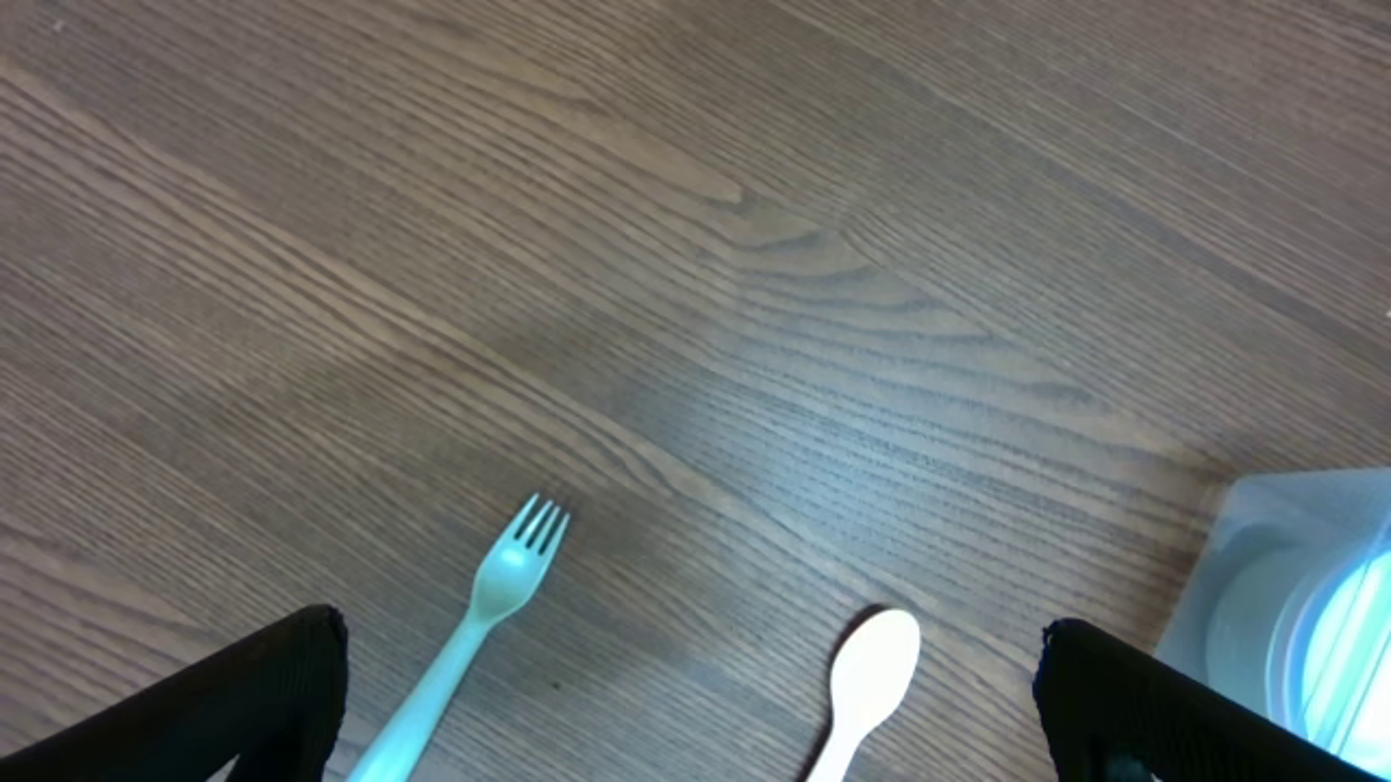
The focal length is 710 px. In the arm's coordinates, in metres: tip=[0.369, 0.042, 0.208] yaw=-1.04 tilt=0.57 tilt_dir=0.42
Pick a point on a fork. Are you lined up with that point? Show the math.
Fork: pixel (518, 557)
Spot straight below the gripper: (657, 524)
Gap right in the picture ≈ -0.058 m
Gap up in the picture ≈ -0.014 m
Picture right, in the arm's axes = (cos(yaw), sin(yaw)) = (cos(-1.04), sin(-1.04)) = (0.506, -0.862)
Picture up, in the arm's axes = (-sin(yaw), cos(yaw)) = (0.862, 0.506)
Move = gap right * picture right + gap up * picture up = -0.058 * (0.506, -0.862) + (-0.014) * (0.862, 0.506) = (-0.041, 0.043) m
Goal = tip + move = (0.369, 0.042) + (-0.041, 0.043) = (0.328, 0.085) m
Length of the move = sqrt((-0.041)^2 + 0.043^2) = 0.059 m
Lined up (within 0.02 m)? 0.059 >= 0.02, so no
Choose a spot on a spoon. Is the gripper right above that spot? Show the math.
Spoon: pixel (876, 659)
Spot straight below the gripper: (657, 524)
Gap right in the picture ≈ 0.096 m
Gap up in the picture ≈ -0.058 m
Picture right, in the arm's axes = (cos(yaw), sin(yaw)) = (cos(-1.04), sin(-1.04)) = (0.506, -0.862)
Picture up, in the arm's axes = (-sin(yaw), cos(yaw)) = (0.862, 0.506)
Move = gap right * picture right + gap up * picture up = 0.096 * (0.506, -0.862) + (-0.058) * (0.862, 0.506) = (-0.001, -0.112) m
Goal = tip + move = (0.369, 0.042) + (-0.001, -0.112) = (0.368, -0.070) m
Length of the move = sqrt((-0.001)^2 + (-0.112)^2) = 0.112 m
Lined up (within 0.02 m)? 0.112 >= 0.02, so no
